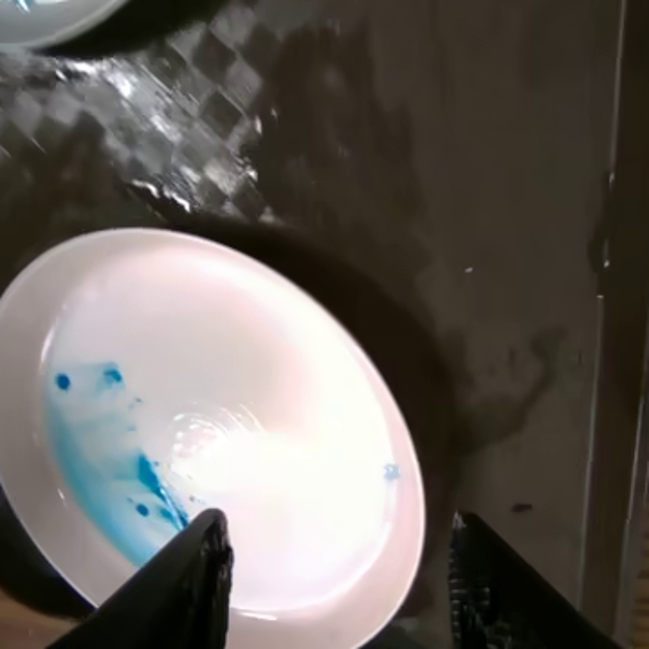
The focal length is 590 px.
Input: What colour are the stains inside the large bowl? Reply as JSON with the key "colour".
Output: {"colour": "blue"}
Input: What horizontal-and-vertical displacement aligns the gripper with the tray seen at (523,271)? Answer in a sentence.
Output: To face the tray seen at (523,271) head-on, the hand should translate 2.2 inches to the right and 0.5 inches up.
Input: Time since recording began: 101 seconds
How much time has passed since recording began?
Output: 101 seconds have passed since recording began.
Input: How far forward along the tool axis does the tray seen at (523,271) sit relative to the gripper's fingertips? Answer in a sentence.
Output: Only counting the approach direction, the tray seen at (523,271) is forward of the fingertip plane by 3.7 inches.
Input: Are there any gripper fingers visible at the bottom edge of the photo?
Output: Yes, there are.
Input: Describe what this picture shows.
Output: A white bowl with some blue liquid or stains in it sits on a dark, wet-looking surface, with part of another bowl at the top left and two black gripper fingers at the bottom.
